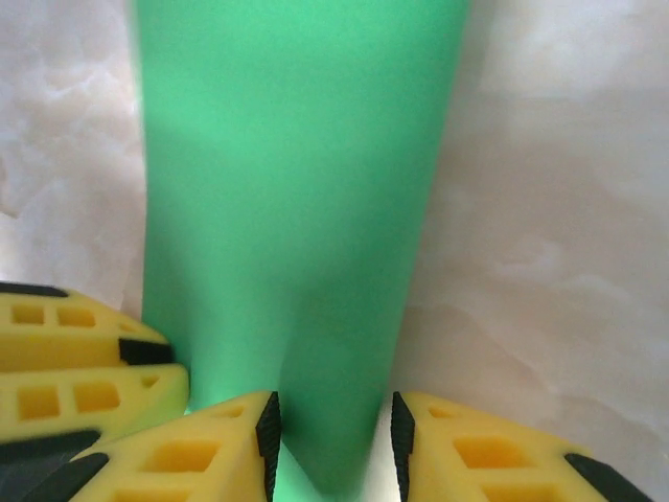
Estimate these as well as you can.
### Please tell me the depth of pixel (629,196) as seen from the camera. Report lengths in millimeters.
76 mm

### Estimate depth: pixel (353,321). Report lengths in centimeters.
9.3 cm

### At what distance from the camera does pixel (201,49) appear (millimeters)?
105 mm

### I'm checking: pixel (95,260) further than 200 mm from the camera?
no

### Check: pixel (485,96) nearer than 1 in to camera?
no

